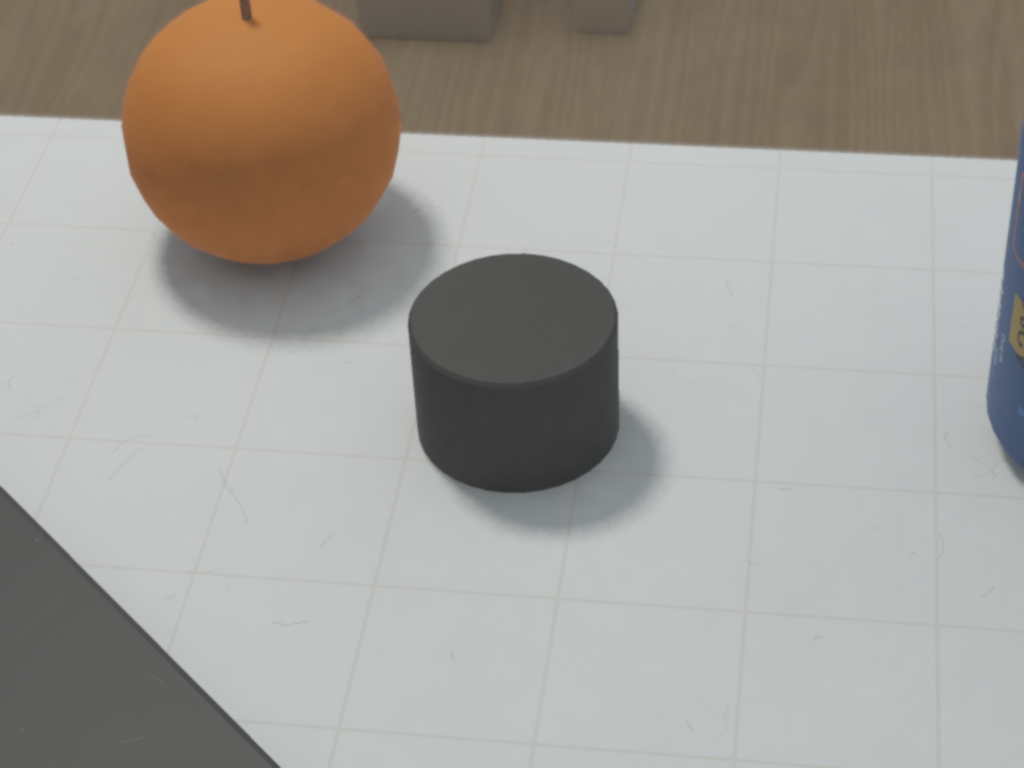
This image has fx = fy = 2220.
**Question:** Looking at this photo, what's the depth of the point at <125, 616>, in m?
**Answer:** 0.441

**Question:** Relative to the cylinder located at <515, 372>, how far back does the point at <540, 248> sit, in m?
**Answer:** 0.083

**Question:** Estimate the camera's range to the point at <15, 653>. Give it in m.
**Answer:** 0.434

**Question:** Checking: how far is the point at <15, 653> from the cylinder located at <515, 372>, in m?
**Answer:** 0.116

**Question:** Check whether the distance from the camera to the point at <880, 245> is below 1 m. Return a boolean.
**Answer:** true

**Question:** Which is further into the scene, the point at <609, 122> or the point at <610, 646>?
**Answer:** point at <609, 122>

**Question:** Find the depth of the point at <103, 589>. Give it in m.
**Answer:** 0.449

